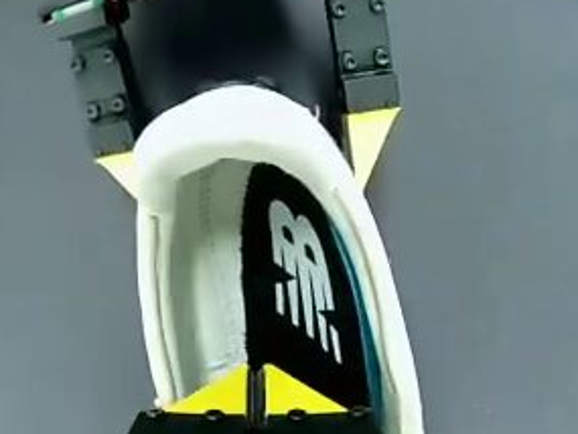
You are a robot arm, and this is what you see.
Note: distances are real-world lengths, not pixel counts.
| distance point (487, 309) to point (394, 106) | 12.0 cm. |
| point (469, 335) → point (323, 84) length | 14.6 cm. |
| point (536, 380) → point (183, 69) length | 25.5 cm. |
| deeper object, point (323, 84) vs point (394, 106) | Point (323, 84). |
